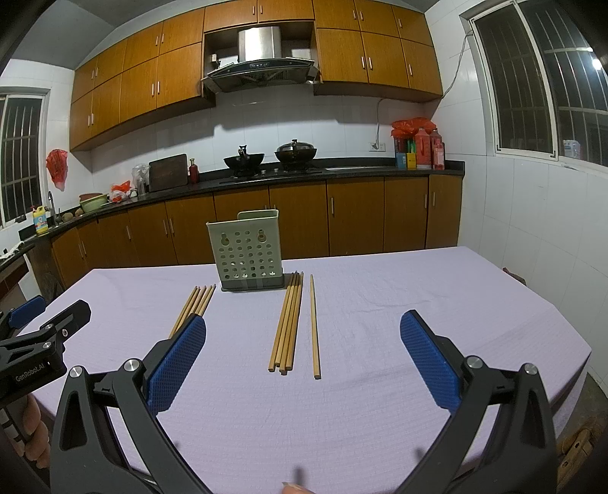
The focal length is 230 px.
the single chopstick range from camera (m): 0.352
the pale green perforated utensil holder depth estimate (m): 0.442
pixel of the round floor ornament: not in this picture
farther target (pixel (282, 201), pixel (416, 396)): pixel (282, 201)
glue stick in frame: 0
